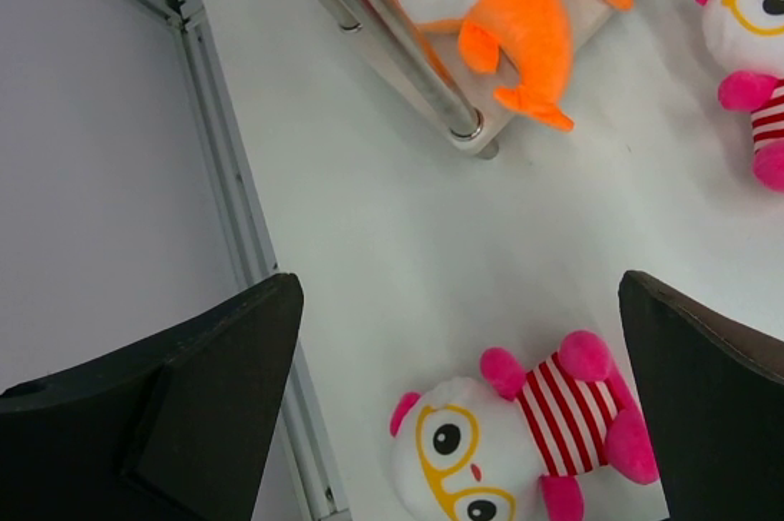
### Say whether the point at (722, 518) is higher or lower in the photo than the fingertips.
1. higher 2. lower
2.

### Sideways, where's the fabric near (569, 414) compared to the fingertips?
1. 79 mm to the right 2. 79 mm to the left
1.

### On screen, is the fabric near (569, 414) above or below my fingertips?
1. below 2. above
1.

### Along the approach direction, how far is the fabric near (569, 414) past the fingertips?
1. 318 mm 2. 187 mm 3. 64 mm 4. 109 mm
3.

